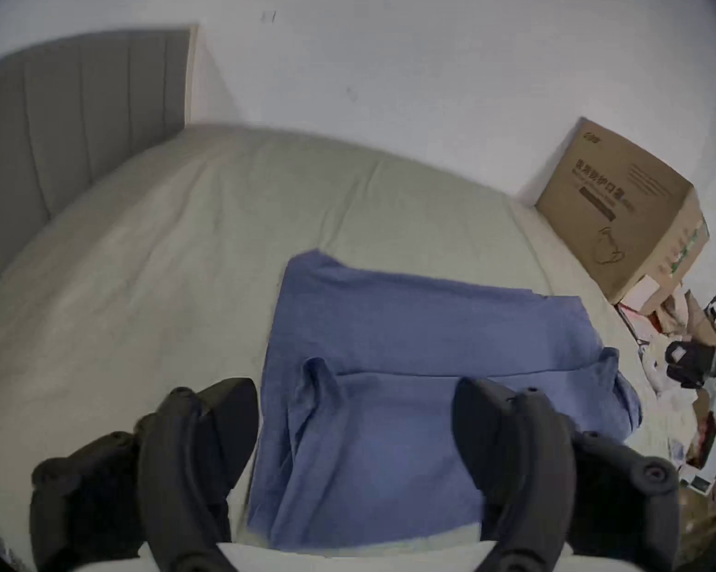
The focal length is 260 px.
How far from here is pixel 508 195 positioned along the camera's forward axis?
0.975 meters

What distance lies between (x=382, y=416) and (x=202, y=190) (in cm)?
47.6

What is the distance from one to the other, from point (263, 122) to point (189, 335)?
2.737ft

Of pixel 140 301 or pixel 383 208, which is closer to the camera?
pixel 140 301

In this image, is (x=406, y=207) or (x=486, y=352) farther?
(x=406, y=207)

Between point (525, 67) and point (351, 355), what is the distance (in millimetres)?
1098

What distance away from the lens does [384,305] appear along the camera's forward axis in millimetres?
341

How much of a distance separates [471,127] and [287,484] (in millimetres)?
1078

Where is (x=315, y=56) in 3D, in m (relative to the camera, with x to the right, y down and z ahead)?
(-0.134, -0.729, 0.612)

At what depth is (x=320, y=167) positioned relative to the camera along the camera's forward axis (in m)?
0.603

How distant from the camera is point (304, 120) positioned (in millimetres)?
774

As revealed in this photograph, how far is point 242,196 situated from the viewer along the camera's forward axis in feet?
1.415

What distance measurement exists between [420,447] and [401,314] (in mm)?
167

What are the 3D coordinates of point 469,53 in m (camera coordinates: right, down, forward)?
(0.378, -0.768, 0.585)

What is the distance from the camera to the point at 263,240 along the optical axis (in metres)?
0.366

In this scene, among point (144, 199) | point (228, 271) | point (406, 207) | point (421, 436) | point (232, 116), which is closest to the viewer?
point (421, 436)

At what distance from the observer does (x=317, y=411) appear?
8.88 inches

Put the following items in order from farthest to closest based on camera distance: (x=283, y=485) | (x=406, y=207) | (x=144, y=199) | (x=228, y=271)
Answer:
(x=406, y=207), (x=144, y=199), (x=228, y=271), (x=283, y=485)

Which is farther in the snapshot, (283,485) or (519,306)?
(519,306)

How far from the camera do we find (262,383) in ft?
0.756

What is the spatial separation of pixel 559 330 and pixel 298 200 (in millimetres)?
559

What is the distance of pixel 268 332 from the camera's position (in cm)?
27.0

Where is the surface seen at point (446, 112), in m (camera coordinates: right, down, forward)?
(0.317, -0.608, 0.756)
